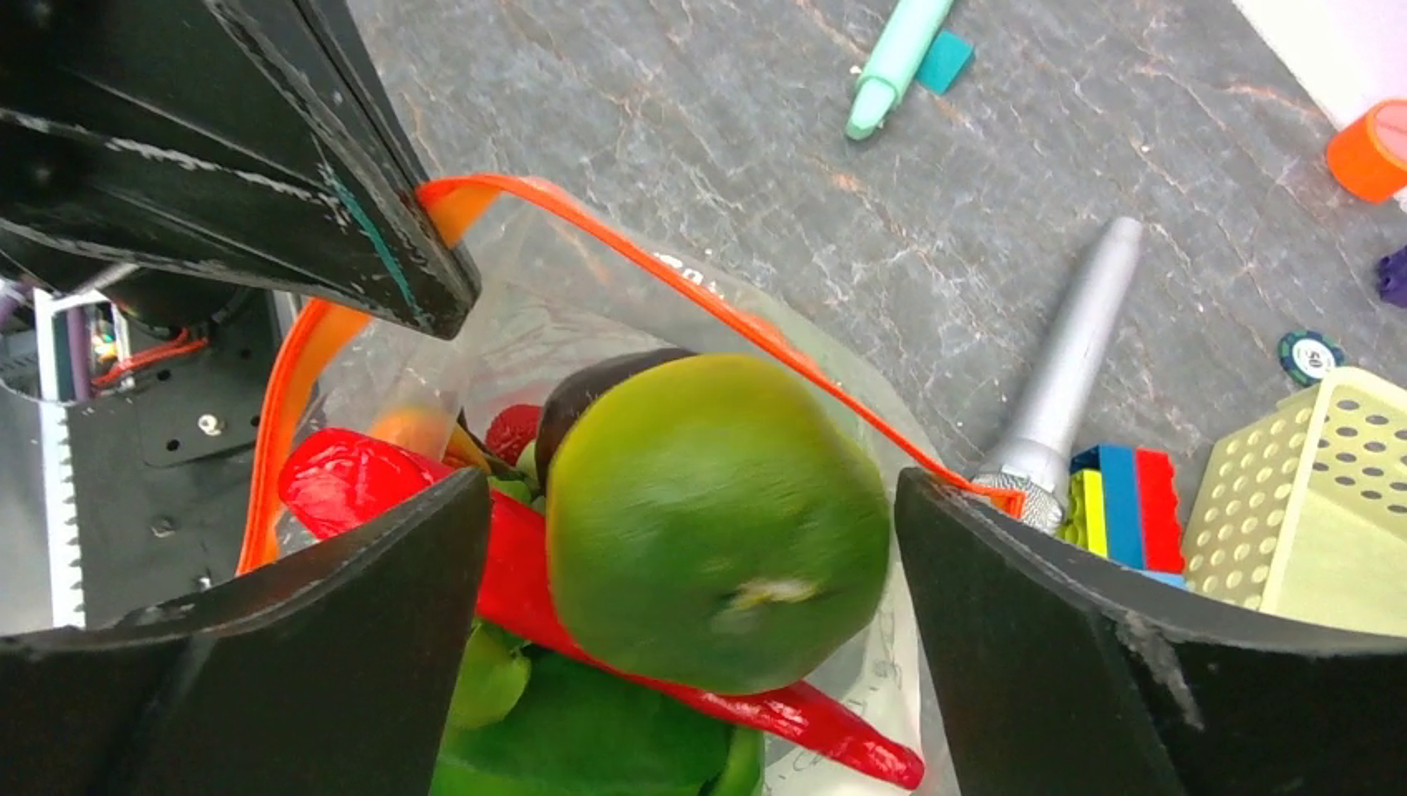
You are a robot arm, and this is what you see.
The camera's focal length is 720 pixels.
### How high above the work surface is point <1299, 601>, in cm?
Approximately 0.0 cm.

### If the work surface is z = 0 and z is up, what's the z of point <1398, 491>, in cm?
Approximately 3.1 cm.

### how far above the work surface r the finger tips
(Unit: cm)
Approximately 22.2 cm.

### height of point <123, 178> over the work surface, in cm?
Approximately 25.3 cm.

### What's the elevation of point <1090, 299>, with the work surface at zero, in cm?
Approximately 2.6 cm.

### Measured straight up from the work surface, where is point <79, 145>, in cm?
Approximately 26.1 cm.

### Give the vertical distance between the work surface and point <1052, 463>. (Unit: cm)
Approximately 4.3 cm.

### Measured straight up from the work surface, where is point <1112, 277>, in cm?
Approximately 2.7 cm.

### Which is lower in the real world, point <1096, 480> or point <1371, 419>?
Point <1096, 480>.

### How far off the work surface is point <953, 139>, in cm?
Approximately 0.0 cm.

